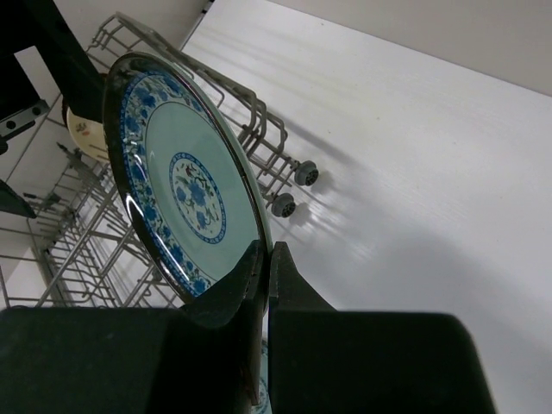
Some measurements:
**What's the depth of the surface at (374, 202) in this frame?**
16.8 in

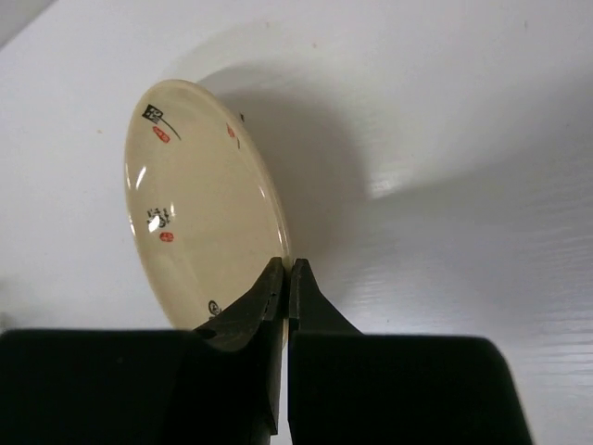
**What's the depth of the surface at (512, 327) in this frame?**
6.0 in

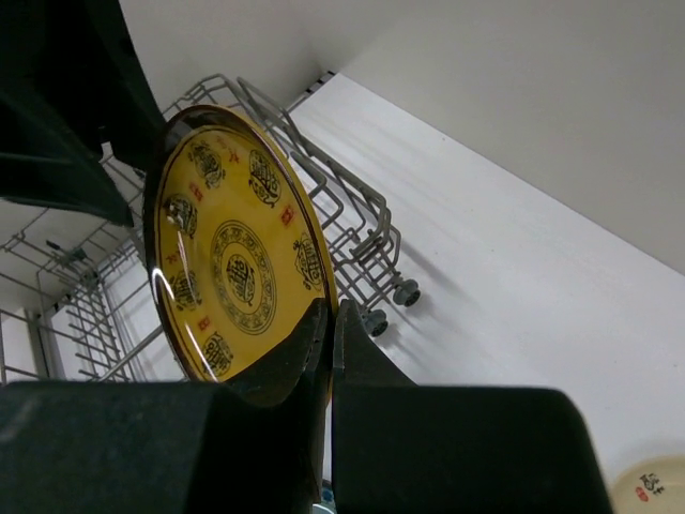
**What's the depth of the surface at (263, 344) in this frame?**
7.6 in

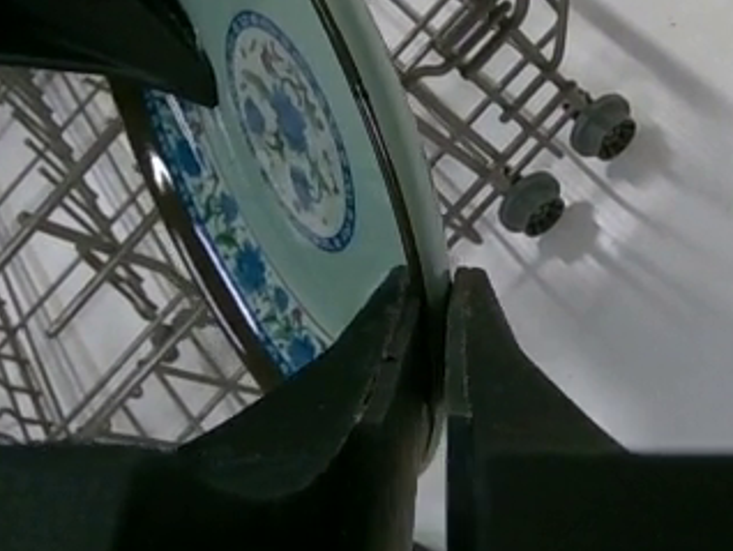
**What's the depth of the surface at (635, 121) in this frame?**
18.0 in

